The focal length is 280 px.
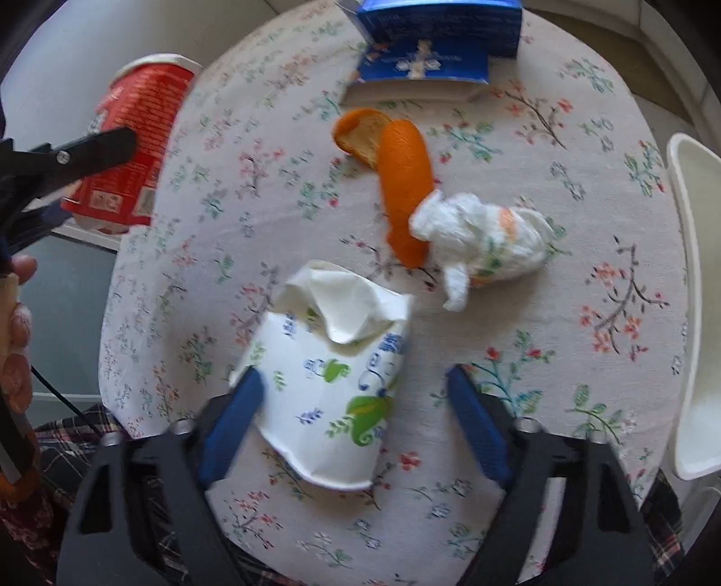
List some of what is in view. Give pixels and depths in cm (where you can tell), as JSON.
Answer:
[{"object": "crushed white paper cup", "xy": [325, 383], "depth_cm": 10.0}, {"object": "white bin", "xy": [694, 316]}, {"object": "crumpled tissue", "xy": [487, 235], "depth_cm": 9.2}, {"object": "orange peel", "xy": [403, 180], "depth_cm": 11.4}]

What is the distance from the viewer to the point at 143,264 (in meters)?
0.256

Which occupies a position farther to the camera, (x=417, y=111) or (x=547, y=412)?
(x=417, y=111)

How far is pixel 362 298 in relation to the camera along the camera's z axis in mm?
102

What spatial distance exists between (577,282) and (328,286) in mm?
110

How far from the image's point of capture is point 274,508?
0.140 m

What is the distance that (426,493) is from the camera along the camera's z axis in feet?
0.354

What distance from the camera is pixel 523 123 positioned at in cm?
11.1

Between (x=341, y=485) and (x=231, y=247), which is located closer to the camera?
(x=341, y=485)

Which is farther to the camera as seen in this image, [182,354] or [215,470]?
[182,354]

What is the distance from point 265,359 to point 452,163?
0.133 metres

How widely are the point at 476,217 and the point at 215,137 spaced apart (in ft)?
0.909

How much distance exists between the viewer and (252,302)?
168 mm

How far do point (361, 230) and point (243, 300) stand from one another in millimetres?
89

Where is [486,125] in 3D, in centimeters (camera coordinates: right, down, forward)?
(7.3, -9.7, 12.1)

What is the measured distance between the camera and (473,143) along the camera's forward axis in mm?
123

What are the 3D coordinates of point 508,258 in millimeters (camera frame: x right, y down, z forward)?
(57, -15, 91)

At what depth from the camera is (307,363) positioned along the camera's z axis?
10.8 centimetres
